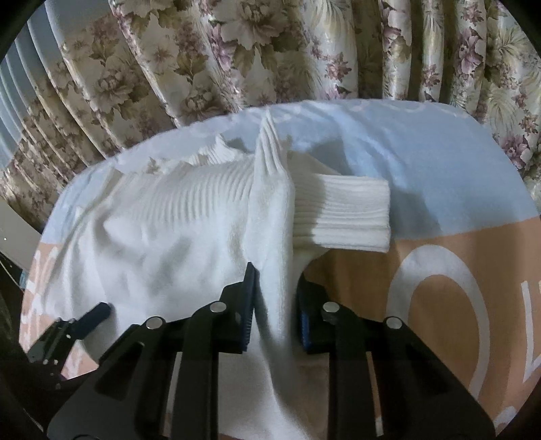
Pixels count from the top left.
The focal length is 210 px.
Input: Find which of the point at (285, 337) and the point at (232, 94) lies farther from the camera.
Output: The point at (232, 94), I'd say.
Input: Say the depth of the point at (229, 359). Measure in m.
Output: Maybe 0.106 meters.
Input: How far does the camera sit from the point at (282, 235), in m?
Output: Depth: 0.111 meters.
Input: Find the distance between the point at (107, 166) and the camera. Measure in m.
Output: Approximately 0.359 meters.
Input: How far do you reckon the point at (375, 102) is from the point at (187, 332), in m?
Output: About 0.337 meters, straight-line.
